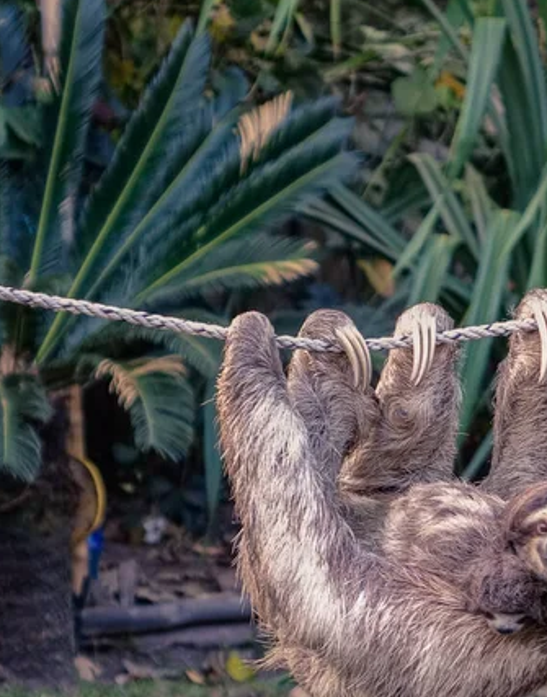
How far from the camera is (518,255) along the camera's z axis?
22.1 ft

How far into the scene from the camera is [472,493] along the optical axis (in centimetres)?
381

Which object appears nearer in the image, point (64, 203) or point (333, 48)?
point (64, 203)

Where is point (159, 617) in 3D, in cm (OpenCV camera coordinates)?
(-60, 141, 743)

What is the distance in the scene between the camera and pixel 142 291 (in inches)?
247

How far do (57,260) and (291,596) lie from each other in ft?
10.6

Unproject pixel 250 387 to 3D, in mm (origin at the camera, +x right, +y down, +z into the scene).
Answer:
(-59, 101, 3654)

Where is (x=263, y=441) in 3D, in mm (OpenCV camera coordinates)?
(-25, 235, 3587)

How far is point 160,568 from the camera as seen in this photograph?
332 inches

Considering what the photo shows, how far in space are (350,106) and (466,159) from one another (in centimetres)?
238

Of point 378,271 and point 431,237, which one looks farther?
point 378,271

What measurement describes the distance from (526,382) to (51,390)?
3014 mm

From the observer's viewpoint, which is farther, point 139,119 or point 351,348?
point 139,119

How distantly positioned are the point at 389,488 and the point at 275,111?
253cm

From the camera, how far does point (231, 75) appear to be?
7309mm

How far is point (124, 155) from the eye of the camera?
20.5 feet

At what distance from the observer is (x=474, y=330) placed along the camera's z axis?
347 centimetres

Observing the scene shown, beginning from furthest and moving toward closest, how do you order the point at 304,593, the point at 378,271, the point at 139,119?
the point at 378,271
the point at 139,119
the point at 304,593

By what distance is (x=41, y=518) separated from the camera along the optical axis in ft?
22.0

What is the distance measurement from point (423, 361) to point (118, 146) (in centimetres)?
287

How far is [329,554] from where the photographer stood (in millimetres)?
3535

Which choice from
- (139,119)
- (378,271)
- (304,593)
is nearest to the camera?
(304,593)

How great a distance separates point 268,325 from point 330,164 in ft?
8.51
